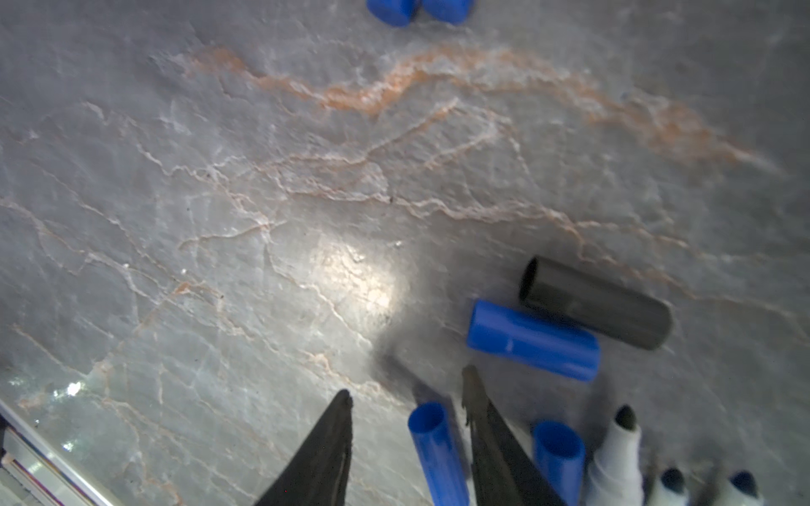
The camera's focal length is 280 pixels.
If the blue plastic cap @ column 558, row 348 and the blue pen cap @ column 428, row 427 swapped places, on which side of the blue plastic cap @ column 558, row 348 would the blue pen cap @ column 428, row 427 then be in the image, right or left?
right
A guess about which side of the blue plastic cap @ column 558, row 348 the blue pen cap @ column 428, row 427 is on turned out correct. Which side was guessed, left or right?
left
